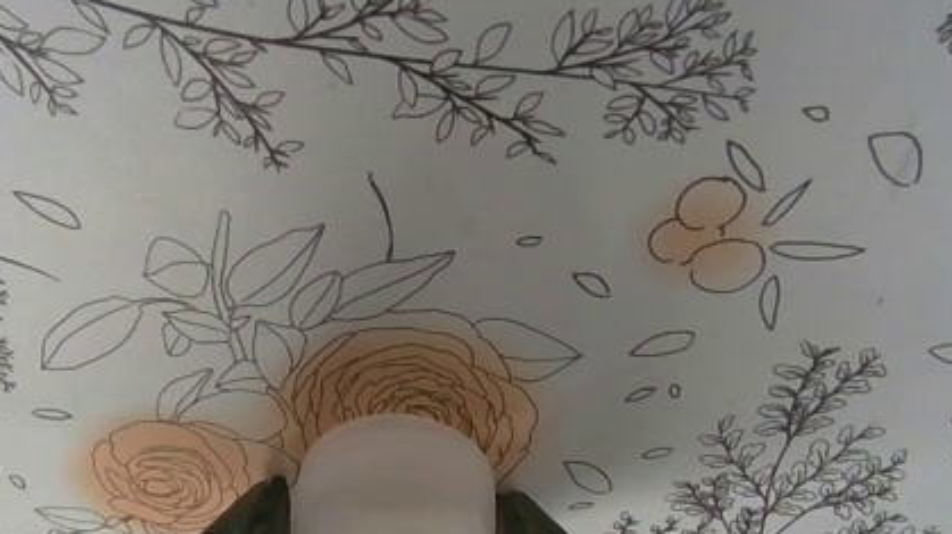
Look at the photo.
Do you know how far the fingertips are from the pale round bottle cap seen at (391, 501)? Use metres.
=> It measures 0.016 m.
